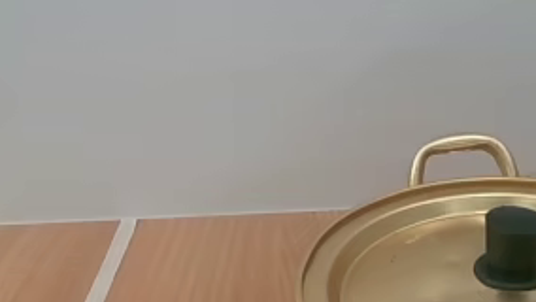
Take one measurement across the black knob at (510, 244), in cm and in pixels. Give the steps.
Actual size ≈ 3.1 cm
Opposite edges: (510, 206), (510, 289)
Apparent size = 289 − 206 = 83 px
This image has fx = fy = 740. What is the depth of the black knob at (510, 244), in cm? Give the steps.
Distance from the camera = focal length × actual size / apparent size = 740 × 3.1 / 83 = 27.6 cm
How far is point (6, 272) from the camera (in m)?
0.465
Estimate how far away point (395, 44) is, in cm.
45.2
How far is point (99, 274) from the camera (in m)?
0.453
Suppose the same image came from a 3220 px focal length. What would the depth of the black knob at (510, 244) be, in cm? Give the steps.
Distance from the camera = focal length × actual size / apparent size = 3220 × 3.1 / 83 = 120.3 cm
